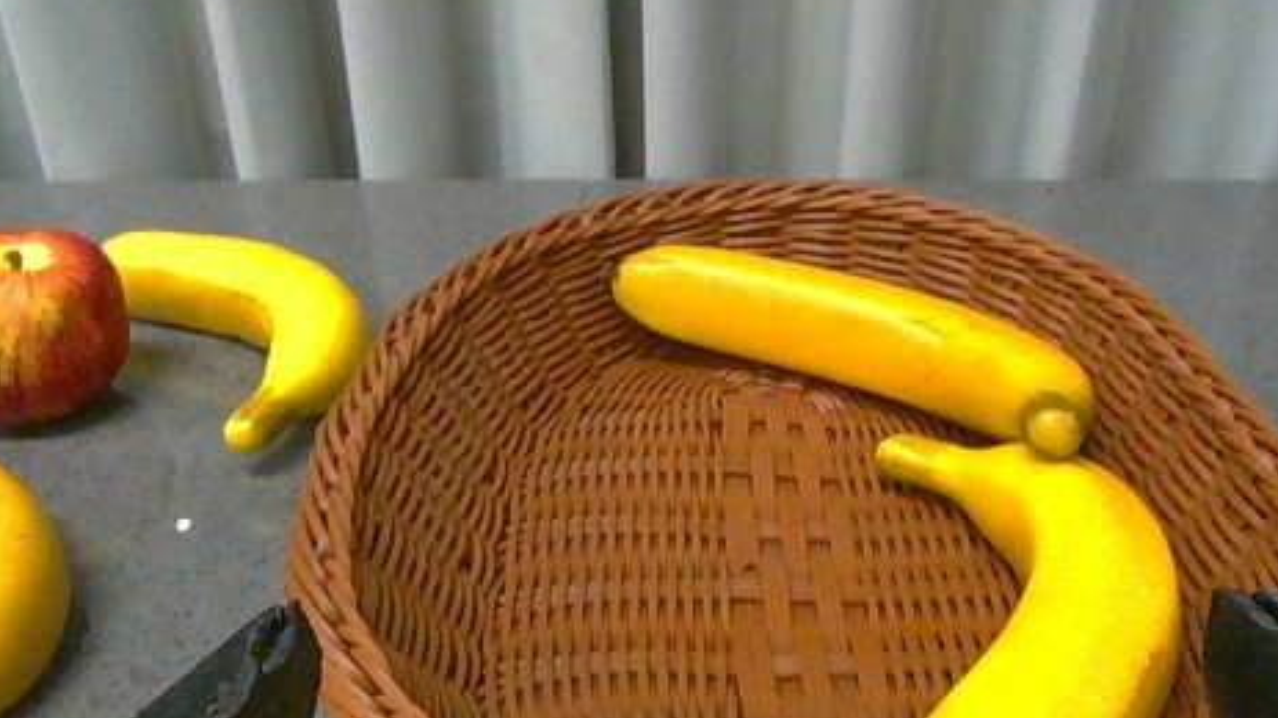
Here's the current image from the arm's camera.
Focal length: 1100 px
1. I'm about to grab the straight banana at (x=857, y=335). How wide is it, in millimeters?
40 mm
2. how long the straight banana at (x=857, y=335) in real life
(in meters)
0.174 m
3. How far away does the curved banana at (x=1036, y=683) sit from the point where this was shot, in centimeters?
24.1 cm
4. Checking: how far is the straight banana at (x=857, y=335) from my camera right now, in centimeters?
38.4 cm
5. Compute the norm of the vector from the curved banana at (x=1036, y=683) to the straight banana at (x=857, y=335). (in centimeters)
16.5 cm
